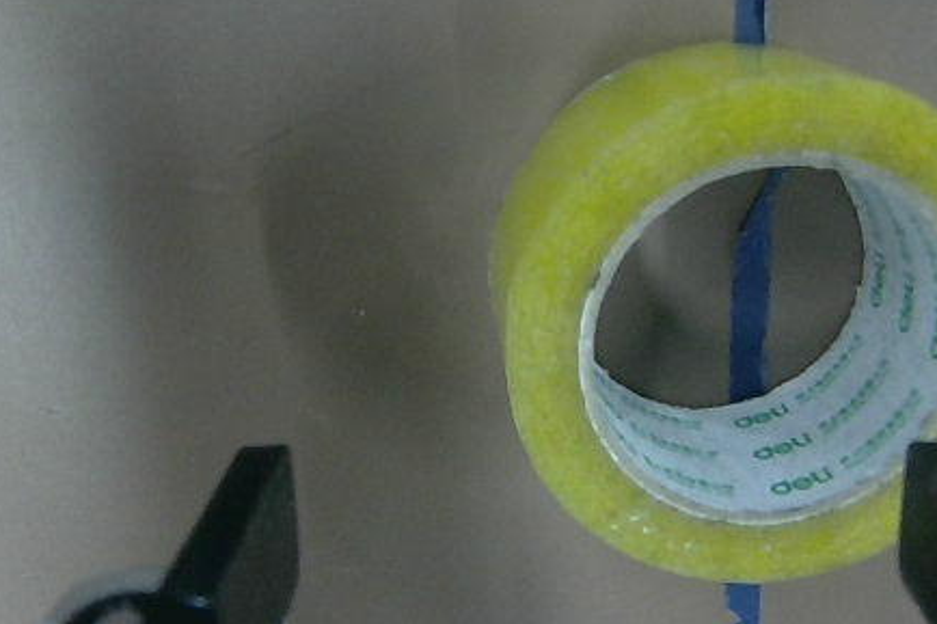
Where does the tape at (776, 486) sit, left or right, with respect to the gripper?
Right!
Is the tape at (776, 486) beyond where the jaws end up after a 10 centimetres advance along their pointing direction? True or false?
False.
